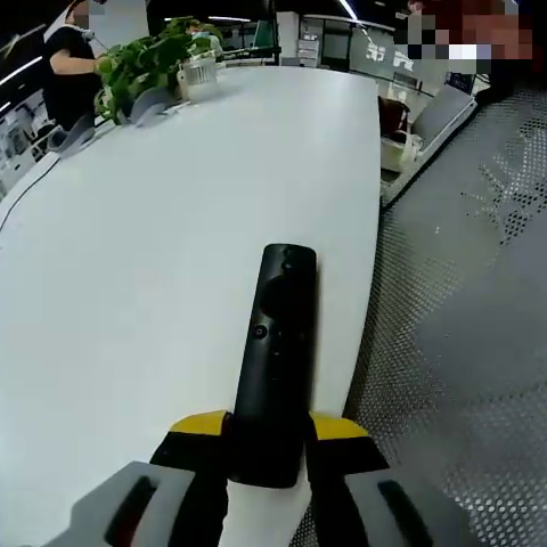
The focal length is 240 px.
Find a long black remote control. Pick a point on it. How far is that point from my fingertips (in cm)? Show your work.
Where the fingertips would meet: pixel (265, 385), depth ≈ 12.4 cm
Long black remote control: pixel (267, 424), depth ≈ 9.9 cm
Forward = object depth − fingertip depth = 9.9 − 12.4 = -2.5 cm
Right of the fingertips ≈ 0.1 cm
Down from the fingertips ≈ 1.0 cm
Total distance = √(forward² + right² + down²) = √((-2.5)² + 0.1² + 1.0²) = 2.7 cm
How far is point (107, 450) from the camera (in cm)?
10.8
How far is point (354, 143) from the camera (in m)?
0.288
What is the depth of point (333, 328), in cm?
15.2
